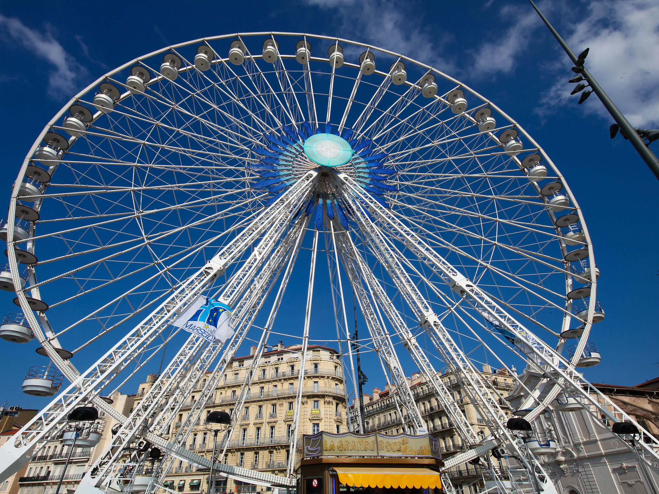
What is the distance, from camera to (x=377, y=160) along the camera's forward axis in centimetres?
2227

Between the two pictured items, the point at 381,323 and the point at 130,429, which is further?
the point at 381,323

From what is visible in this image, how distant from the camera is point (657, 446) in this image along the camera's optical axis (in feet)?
45.0

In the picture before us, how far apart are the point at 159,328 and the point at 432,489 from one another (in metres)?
11.5

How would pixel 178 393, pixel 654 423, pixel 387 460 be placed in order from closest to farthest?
pixel 387 460, pixel 178 393, pixel 654 423

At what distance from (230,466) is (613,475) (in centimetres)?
2228

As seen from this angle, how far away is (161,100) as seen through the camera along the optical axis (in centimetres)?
1897

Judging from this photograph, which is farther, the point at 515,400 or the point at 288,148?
the point at 515,400

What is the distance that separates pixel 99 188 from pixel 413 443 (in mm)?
16311

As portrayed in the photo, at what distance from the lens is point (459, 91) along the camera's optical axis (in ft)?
76.3

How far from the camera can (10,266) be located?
47.2ft

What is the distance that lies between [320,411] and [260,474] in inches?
911

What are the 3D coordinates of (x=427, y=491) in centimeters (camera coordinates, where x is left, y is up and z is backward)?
(-343, -858, -1396)

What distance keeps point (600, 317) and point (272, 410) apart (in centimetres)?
3242

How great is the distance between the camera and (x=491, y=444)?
1671 cm

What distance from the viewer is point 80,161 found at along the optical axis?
54.0 feet

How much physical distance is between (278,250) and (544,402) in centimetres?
1388

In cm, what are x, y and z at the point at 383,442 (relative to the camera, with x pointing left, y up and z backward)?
(-196, -709, -1441)

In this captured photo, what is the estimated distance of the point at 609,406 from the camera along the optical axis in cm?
2670

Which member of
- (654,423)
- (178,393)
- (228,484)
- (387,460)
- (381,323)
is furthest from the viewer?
(228,484)

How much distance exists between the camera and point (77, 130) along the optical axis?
16.7 meters

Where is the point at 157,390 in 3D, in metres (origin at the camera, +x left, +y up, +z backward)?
(7.08, -5.90, -15.96)

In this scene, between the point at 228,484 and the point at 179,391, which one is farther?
the point at 228,484
